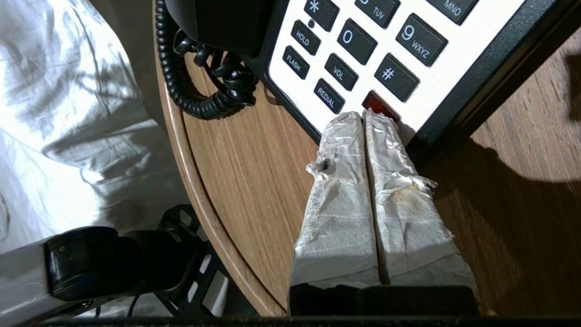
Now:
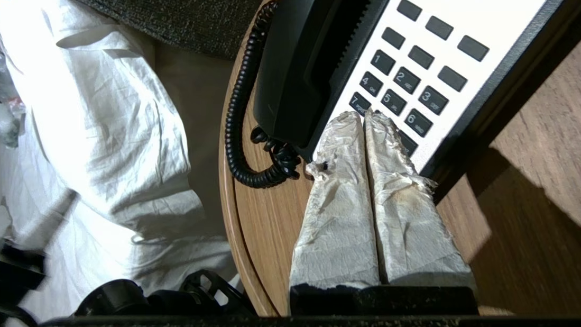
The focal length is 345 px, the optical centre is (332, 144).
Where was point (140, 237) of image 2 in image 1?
[100, 177]
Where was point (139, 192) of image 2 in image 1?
[83, 127]
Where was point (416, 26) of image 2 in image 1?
out of view
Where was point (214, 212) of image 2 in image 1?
hidden
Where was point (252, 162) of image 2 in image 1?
[200, 84]
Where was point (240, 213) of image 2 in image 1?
[195, 151]
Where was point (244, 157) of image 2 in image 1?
[189, 77]
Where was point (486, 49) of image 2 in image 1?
out of view
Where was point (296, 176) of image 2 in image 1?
[253, 102]
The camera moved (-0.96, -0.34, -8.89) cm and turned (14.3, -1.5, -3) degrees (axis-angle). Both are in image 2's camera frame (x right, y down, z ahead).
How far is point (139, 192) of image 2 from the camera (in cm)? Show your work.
Match in image 1: (83, 127)
Lens distortion: small
Corrected for the turn = (83, 127) rotated by (-14.3, 1.5, 3) degrees = (92, 201)
Disparity in x = 92 - 139 = -47 px
Pixels from centre = 92 - 332 = -240 px
Depth = (focal length · move right - pixels from centre · move ahead) / disparity = (345 · (-0.96) - (-240) · (-8.89)) / (-47) = (-331.2 - 2133.6) / (-47) = -2464.8 / (-47) = 52.4 cm
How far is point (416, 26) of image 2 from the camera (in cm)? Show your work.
Match in image 1: out of view, so can't triangulate
Depth by eye ≈ 18.6 cm
